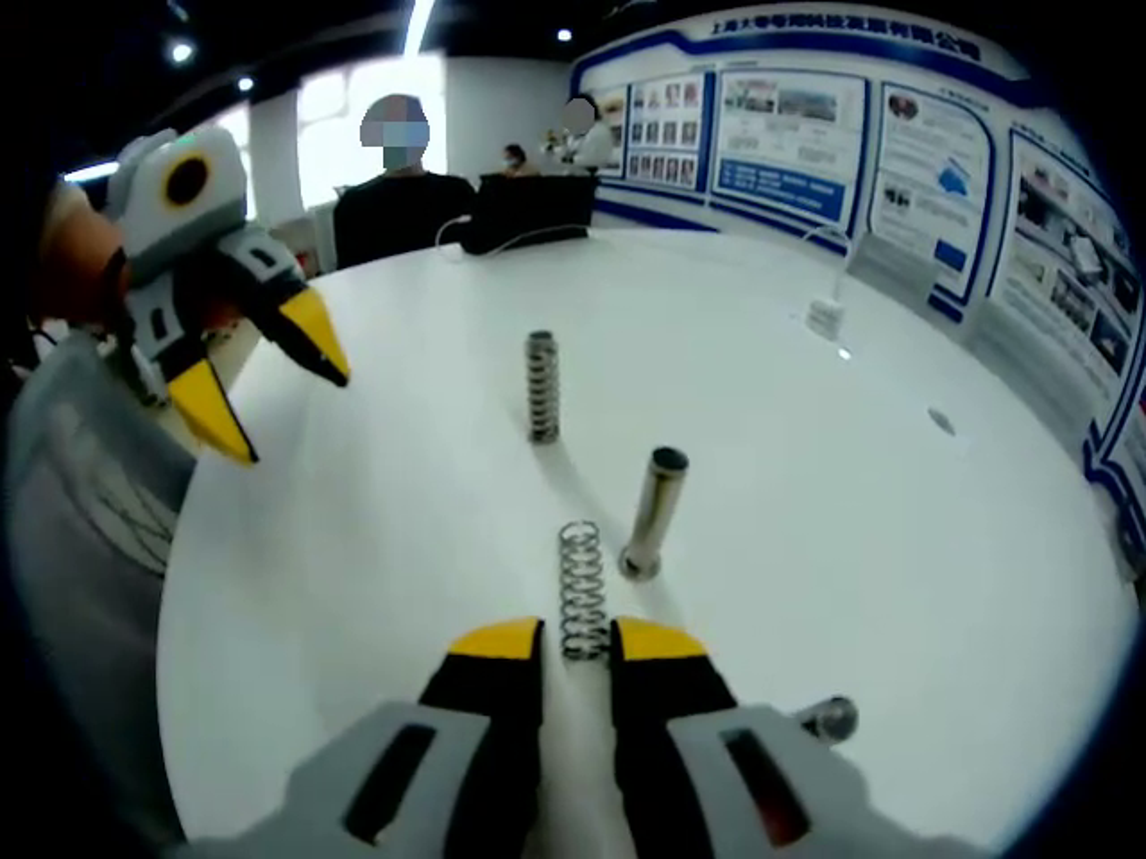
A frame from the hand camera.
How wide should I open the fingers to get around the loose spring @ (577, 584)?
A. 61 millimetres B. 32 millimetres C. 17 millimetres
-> C
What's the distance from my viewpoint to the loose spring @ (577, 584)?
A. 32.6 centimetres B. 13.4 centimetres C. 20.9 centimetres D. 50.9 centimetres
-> B
